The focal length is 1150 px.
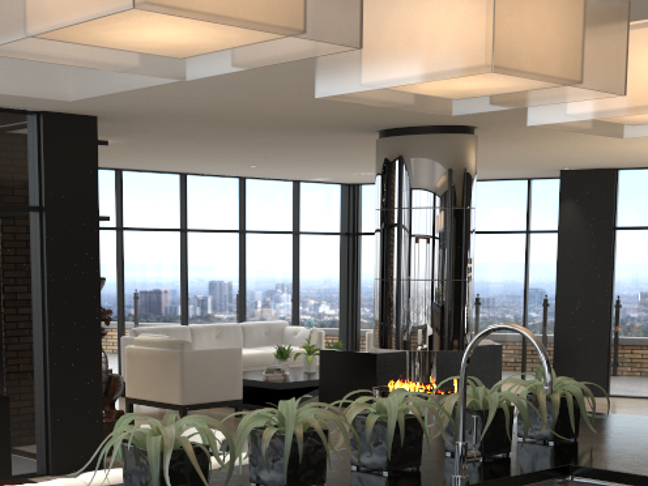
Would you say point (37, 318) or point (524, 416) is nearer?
point (524, 416)

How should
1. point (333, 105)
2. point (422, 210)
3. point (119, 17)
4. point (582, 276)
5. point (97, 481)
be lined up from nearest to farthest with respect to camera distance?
point (119, 17) → point (97, 481) → point (333, 105) → point (422, 210) → point (582, 276)

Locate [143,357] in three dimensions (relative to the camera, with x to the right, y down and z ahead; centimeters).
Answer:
(-189, 118, 1198)

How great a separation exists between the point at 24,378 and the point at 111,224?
18.1ft

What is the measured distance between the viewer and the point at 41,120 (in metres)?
8.65

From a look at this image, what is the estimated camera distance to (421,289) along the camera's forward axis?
32.0 feet

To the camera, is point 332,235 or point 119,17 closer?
point 119,17

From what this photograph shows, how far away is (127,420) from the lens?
8.86 feet

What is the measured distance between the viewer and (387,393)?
990 centimetres

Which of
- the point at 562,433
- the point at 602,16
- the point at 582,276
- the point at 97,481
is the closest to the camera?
the point at 602,16

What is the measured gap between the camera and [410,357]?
9963 mm

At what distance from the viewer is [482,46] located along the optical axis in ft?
8.64

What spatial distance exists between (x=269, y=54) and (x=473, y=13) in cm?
48

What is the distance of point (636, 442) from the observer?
3.68 meters

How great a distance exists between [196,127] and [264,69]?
9.64 feet

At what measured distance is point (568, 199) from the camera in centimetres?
1440

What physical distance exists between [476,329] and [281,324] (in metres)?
2.76

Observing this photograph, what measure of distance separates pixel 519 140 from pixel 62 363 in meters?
4.78

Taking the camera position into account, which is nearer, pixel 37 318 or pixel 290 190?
pixel 37 318

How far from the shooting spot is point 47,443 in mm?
8624

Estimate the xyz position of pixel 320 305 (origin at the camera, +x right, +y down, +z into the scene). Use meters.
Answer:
(-0.05, 0.88, 16.45)

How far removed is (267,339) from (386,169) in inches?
223

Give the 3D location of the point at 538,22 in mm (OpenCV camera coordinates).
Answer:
(477, -482, 2729)
